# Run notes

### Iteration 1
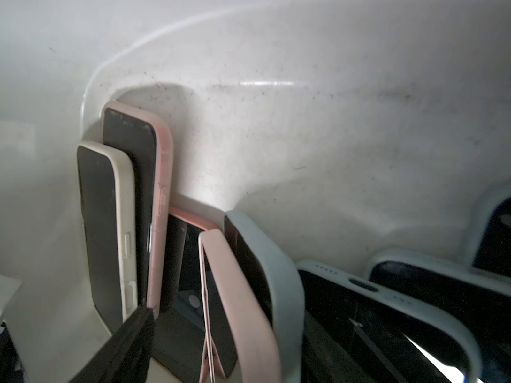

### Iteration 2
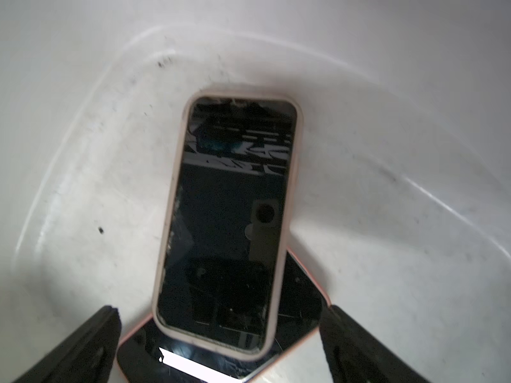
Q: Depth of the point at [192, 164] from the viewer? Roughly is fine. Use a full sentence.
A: The distance between the camera and the point at [192, 164] comes out to 14cm.
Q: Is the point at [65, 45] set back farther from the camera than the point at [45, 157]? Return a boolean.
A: false
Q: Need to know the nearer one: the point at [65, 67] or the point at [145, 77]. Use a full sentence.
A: Comparing how far the point at [65, 67] and the point at [145, 77] are from the camera, the nearer is the point at [65, 67].
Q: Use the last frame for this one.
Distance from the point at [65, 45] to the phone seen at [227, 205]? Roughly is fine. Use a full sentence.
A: distance from the phone seen at [227, 205] to the point at [65, 45] is roughly 13cm
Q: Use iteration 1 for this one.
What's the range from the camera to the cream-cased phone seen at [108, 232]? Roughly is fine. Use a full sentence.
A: Relative to the camera, the cream-cased phone seen at [108, 232] sits at a depth of 14cm.
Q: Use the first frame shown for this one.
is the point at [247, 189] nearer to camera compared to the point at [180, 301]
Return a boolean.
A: true
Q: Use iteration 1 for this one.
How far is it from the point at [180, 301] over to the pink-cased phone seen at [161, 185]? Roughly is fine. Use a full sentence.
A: The point at [180, 301] and the pink-cased phone seen at [161, 185] are 9cm apart.
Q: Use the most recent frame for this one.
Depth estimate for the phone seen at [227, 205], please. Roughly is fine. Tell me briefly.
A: The phone seen at [227, 205] sits 13cm from the camera.
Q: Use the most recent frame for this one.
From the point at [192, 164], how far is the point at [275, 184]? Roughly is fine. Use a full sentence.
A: The segment joining the point at [192, 164] and the point at [275, 184] has a length of 5cm.
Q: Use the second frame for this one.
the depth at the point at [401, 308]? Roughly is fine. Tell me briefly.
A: From the lens, the point at [401, 308] is about 15cm away.
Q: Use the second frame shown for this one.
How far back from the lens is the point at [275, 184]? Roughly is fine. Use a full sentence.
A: In camera coordinates, the point at [275, 184] has a depth of 13cm.
